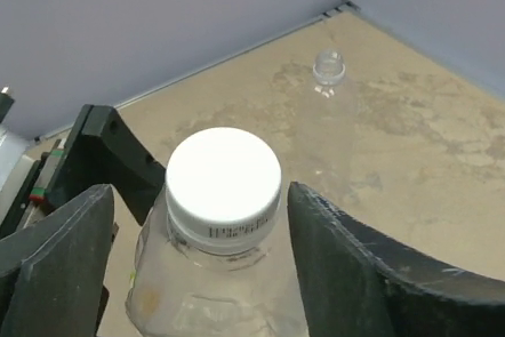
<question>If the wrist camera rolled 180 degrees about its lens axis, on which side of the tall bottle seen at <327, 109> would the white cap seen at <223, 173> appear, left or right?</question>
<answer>Right</answer>
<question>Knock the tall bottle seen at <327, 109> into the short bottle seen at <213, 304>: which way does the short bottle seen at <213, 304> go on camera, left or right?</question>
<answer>Left</answer>
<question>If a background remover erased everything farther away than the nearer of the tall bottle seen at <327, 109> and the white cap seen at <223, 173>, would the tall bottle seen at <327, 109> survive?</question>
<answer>No</answer>
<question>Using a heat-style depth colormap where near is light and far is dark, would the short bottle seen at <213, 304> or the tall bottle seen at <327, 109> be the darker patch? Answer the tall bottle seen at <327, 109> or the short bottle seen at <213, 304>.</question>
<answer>The tall bottle</answer>
